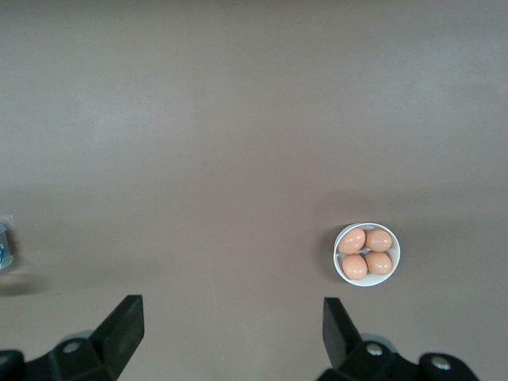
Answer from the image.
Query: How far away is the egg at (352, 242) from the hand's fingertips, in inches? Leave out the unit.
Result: 16.6
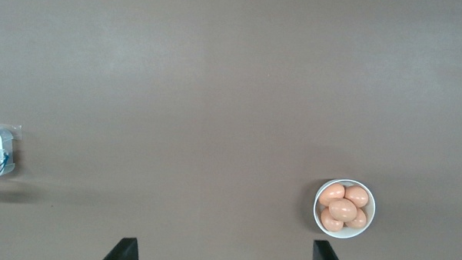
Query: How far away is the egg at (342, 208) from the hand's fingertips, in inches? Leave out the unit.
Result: 17.2
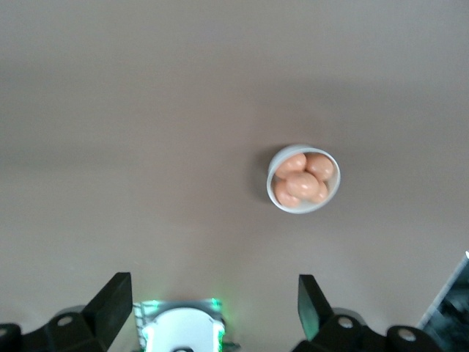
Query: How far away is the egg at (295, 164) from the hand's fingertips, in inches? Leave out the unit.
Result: 12.0
